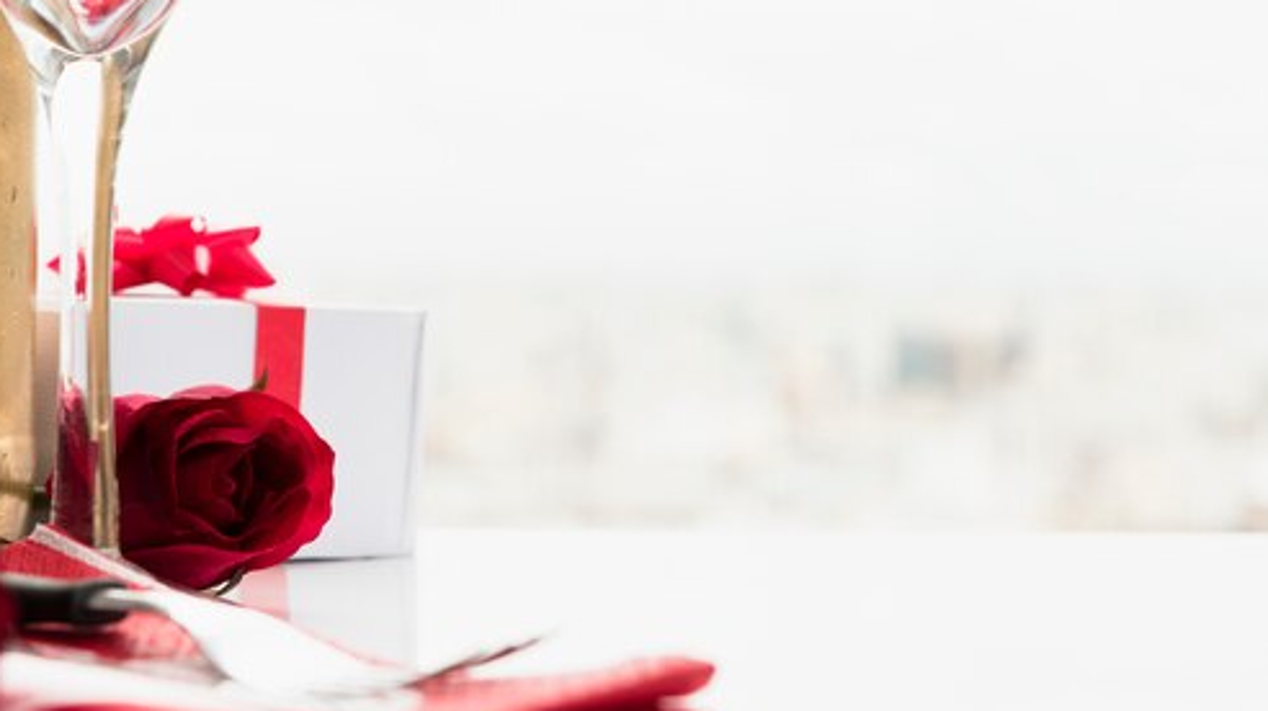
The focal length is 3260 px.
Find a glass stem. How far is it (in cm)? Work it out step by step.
Location: (101, 294)
Edge pixels: (96, 547), (117, 52)
Span in pixels = sqrt((117 - 96)^2 + (547 - 52)^2) = 495 px
Physical span ≈ 9.9 cm
Distance from the camera = focal length * physical span / span in pixels = 3260 * 9.9 / 495 = 65.2 cm
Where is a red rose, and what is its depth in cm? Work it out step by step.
Location: (212, 483)
Edge pixels: (70, 495), (331, 472)
Span in pixels = sqrt((331 - 70)^2 + (495 - 472)^2) = 262 px
Physical span ≈ 5.6 cm
Distance from the camera = focal length * physical span / span in pixels = 3260 * 5.6 / 262 = 69.7 cm
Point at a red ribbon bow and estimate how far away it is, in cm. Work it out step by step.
Location: (186, 258)
Edge pixels: (50, 261), (264, 266)
Span in pixels = sqrt((264 - 50)^2 + (266 - 261)^2) = 214 px
Physical span ≈ 5.5 cm
Distance from the camera = focal length * physical span / span in pixels = 3260 * 5.5 / 214 = 83.8 cm
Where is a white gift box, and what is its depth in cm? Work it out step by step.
Location: (331, 395)
Edge pixels: (47, 312), (413, 446)
Span in pixels = sqrt((413 - 47)^2 + (446 - 312)^2) = 390 px
Physical span ≈ 9.8 cm
Distance from the camera = focal length * physical span / span in pixels = 3260 * 9.8 / 390 = 81.9 cm
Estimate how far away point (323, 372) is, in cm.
81.9
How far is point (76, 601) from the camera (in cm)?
58.1
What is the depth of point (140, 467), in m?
0.707
